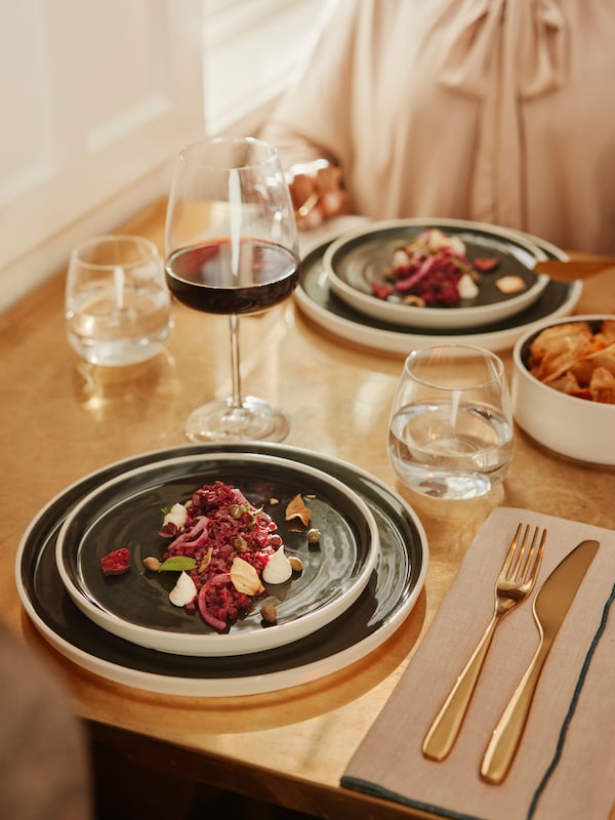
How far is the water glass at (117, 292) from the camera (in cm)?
121.6
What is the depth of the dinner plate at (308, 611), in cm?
76.3
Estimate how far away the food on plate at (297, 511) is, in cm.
88.0
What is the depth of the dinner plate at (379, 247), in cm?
138.8
